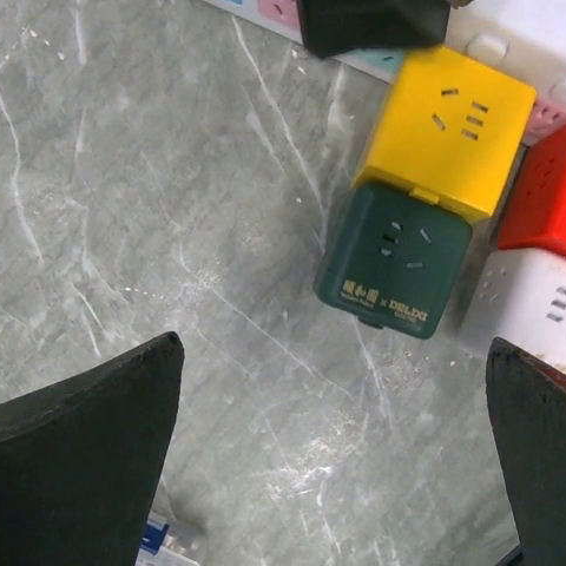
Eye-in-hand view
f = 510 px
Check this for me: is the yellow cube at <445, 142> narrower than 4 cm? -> no
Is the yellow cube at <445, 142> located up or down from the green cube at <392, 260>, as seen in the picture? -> up
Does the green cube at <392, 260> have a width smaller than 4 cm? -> no
